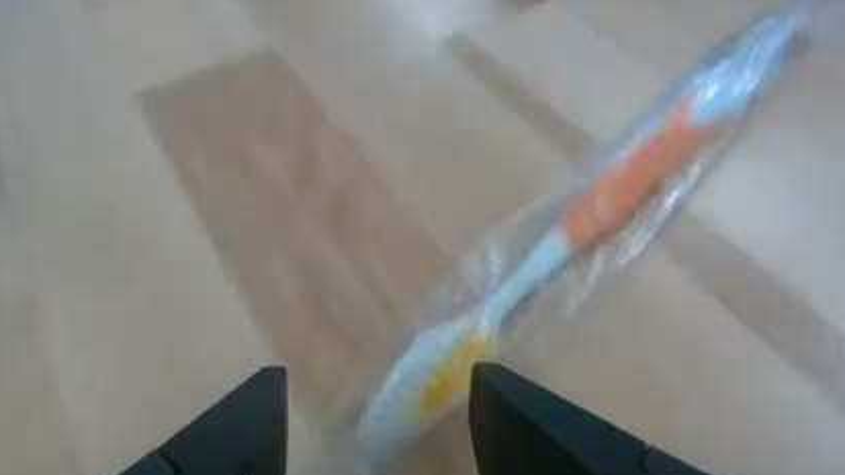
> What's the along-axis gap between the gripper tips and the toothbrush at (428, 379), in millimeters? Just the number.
23
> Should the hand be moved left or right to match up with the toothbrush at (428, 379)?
right
